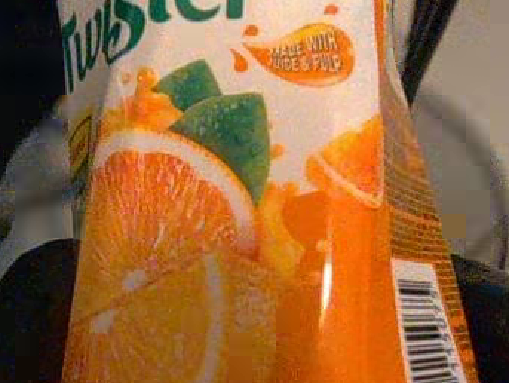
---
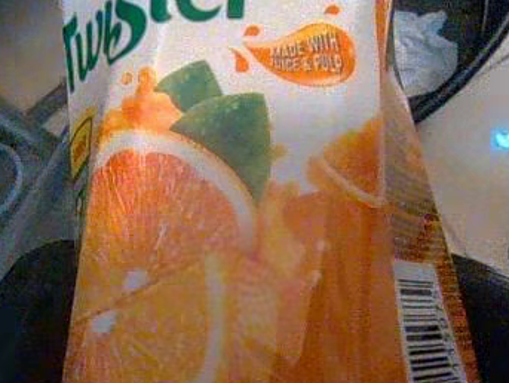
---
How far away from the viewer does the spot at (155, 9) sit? 7.2 centimeters
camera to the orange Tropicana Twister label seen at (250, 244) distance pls 6.4 centimeters
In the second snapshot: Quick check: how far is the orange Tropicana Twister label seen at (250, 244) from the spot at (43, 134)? 34.3 centimeters
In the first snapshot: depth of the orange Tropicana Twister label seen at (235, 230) 6.3 centimeters
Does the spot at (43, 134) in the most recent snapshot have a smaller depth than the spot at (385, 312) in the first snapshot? no
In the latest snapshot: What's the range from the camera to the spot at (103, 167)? 7.0 centimeters
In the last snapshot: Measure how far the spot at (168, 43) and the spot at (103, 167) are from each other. 1.6 centimeters
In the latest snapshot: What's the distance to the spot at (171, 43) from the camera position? 7.1 centimeters
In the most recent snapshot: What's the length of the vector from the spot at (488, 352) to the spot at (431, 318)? 1.4 centimeters
